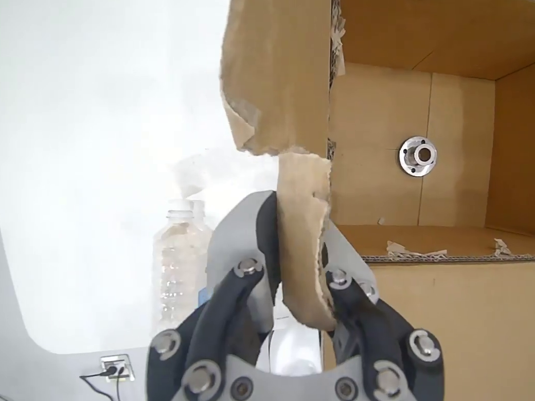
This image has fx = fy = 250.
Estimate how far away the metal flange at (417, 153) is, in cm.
34.1
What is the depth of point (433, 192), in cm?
36.0
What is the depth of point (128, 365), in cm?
94.4
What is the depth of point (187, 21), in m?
0.269
